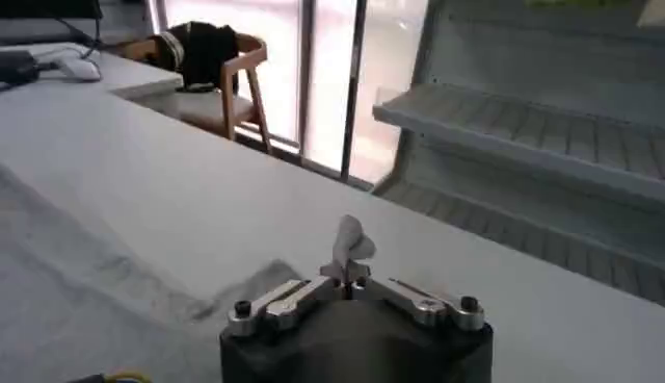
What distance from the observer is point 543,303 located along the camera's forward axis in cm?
29.7

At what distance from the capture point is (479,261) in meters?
0.34

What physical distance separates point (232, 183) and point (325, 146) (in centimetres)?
148.5

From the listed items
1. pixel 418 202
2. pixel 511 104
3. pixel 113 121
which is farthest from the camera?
pixel 418 202

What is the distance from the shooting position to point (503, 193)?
1212 millimetres

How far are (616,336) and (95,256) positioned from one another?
0.45 metres

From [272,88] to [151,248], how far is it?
1.80 meters

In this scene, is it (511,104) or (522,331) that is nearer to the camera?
(522,331)

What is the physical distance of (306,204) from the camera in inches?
15.76

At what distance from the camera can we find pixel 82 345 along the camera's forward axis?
0.760 ft

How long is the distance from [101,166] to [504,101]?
3.489 ft

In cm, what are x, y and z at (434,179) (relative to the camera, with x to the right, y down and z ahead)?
(38.0, -7.2, 133.1)

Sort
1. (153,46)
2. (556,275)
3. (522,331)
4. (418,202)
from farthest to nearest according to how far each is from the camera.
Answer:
1. (153,46)
2. (418,202)
3. (556,275)
4. (522,331)

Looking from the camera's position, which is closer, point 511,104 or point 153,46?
point 511,104

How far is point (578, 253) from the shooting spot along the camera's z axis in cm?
103.3

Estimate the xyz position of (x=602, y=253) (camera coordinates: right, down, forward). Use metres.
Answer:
(0.812, 0.168, 1.041)

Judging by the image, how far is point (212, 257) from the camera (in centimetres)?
31.5

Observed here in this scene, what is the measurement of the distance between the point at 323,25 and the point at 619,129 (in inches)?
49.16

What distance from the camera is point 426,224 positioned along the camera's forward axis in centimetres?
38.5

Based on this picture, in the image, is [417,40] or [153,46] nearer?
[417,40]

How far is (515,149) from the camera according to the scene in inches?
30.92

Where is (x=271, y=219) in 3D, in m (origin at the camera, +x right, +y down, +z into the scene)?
(-0.070, 0.022, 0.371)

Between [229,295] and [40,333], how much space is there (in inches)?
4.99
